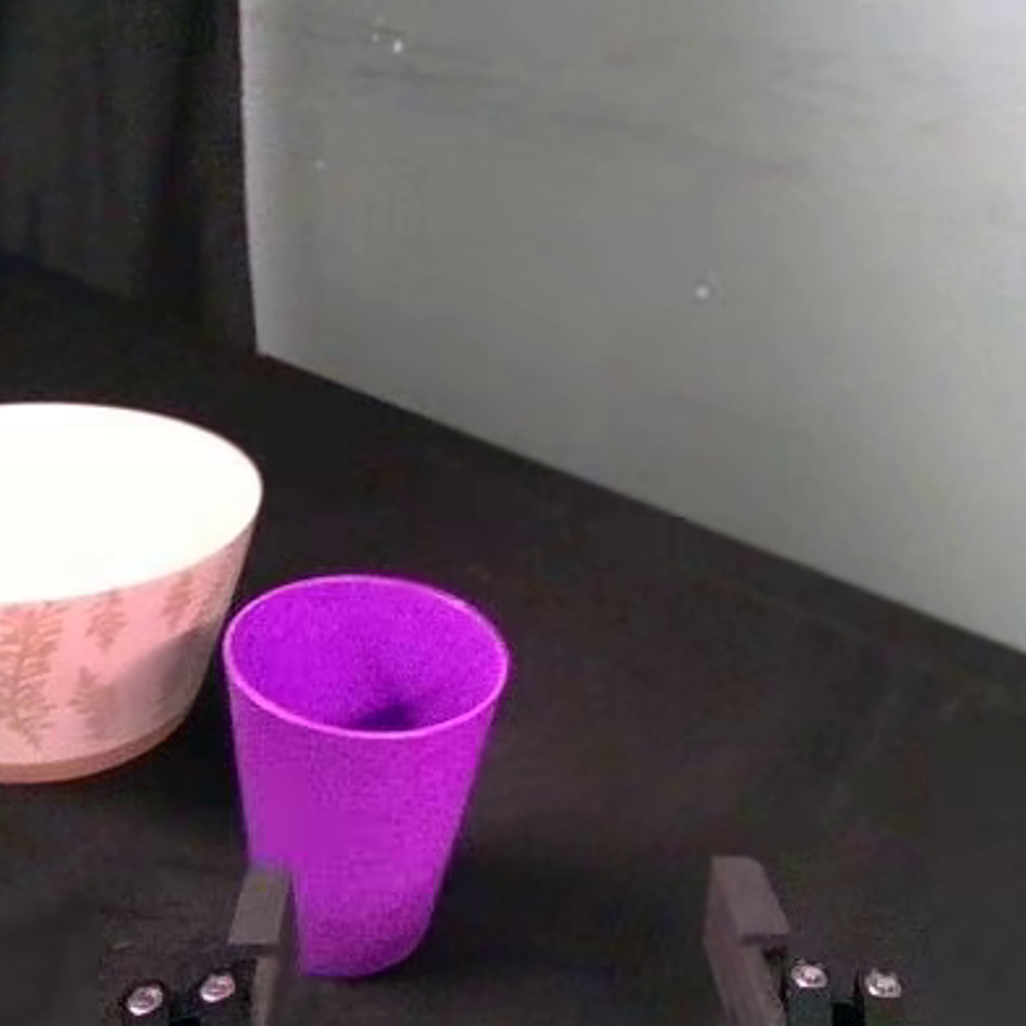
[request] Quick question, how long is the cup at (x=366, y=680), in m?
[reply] 0.097
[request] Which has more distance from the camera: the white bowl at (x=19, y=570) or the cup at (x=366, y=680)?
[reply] white bowl
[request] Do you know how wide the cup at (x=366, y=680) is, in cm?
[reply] 5.4
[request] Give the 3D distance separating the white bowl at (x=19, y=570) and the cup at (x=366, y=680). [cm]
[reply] 15.5
